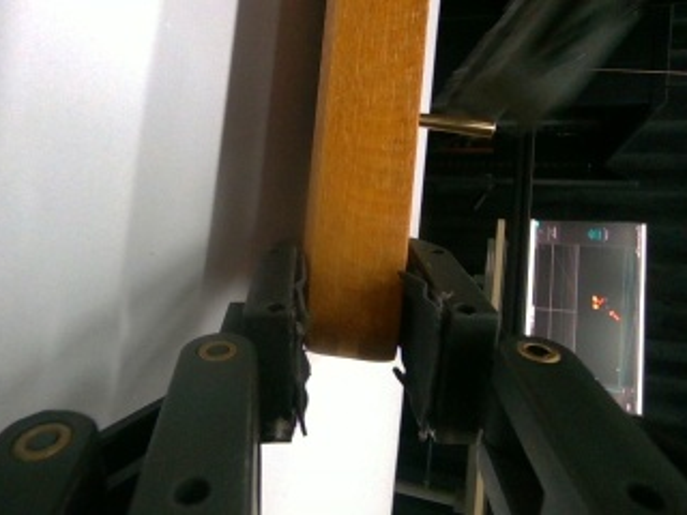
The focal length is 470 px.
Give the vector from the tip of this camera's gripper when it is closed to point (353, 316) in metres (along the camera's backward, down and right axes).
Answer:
(0.014, 0.006, 0.003)

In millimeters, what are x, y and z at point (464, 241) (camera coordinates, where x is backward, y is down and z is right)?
(-2031, -69, 509)

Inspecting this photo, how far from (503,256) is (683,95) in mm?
1154

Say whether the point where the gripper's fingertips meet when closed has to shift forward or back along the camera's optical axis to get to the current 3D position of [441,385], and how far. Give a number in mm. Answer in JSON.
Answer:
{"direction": "back", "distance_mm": 35}

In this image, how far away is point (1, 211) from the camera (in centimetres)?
6.6

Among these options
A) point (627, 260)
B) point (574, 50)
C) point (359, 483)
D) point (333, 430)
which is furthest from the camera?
point (627, 260)

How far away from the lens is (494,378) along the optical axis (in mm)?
72

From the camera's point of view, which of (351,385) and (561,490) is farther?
(351,385)

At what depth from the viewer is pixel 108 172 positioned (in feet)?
0.278

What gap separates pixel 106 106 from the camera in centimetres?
8.3

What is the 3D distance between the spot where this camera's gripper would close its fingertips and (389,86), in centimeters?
4.6

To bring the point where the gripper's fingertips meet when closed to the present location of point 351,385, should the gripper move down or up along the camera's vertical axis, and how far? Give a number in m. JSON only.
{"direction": "down", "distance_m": 0.066}

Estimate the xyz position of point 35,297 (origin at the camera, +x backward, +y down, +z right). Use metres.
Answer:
(-0.072, 0.007, -0.051)

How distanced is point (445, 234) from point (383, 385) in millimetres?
1736

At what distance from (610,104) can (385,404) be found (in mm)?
1367

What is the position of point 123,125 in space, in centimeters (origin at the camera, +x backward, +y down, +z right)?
(-8.8, -2.6, -4.3)

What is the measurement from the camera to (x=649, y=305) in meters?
1.783

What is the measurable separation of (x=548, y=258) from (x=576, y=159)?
1.421 ft

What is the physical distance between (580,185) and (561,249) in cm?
29.9

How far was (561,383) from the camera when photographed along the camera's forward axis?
0.214 ft

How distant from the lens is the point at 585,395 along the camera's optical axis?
0.207ft

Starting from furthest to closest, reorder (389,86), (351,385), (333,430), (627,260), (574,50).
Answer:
(627,260)
(351,385)
(333,430)
(574,50)
(389,86)

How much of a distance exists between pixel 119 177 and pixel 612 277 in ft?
6.186

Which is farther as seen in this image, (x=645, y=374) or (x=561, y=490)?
(x=645, y=374)

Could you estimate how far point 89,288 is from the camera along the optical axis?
3.27 inches

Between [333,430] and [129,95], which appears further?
[333,430]

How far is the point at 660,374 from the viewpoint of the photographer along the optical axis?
5.794ft
